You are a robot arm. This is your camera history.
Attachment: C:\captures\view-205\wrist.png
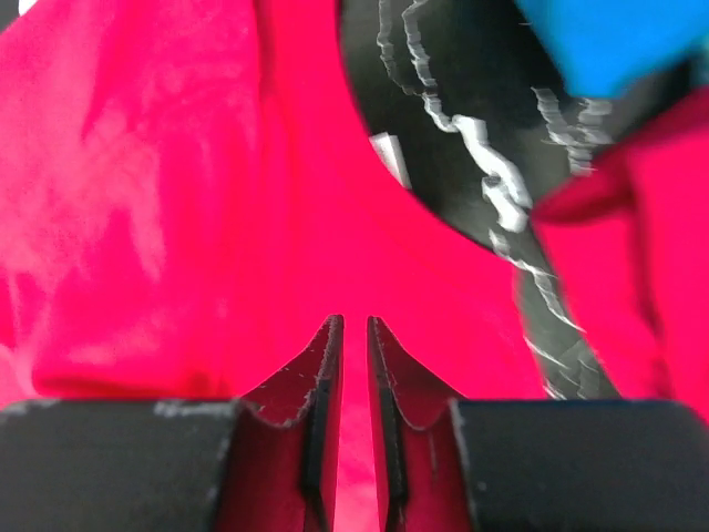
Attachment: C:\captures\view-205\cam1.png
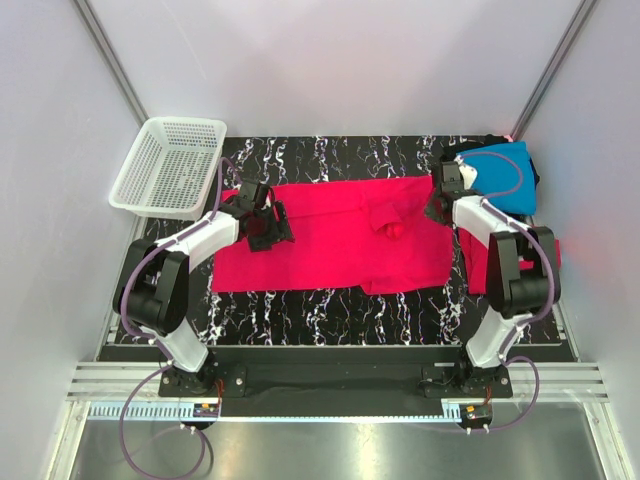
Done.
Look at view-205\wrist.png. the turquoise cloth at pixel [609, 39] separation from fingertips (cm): 12.0
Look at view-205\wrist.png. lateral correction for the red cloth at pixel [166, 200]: left
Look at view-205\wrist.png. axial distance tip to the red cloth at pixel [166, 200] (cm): 7.0
